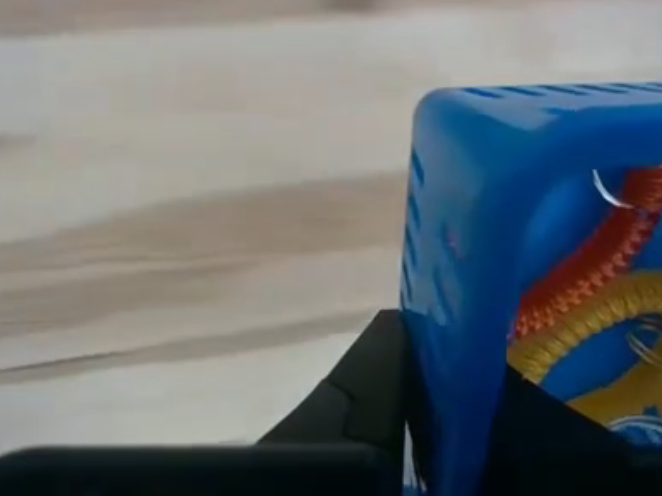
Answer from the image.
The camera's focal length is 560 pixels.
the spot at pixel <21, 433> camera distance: 13.8 inches
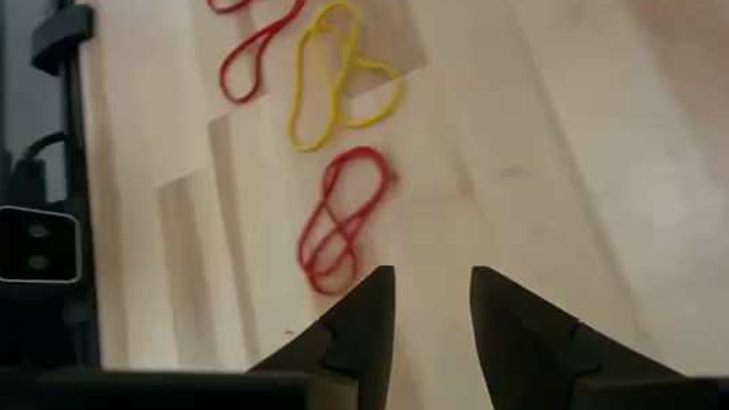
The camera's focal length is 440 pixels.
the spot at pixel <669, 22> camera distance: 6.9 inches
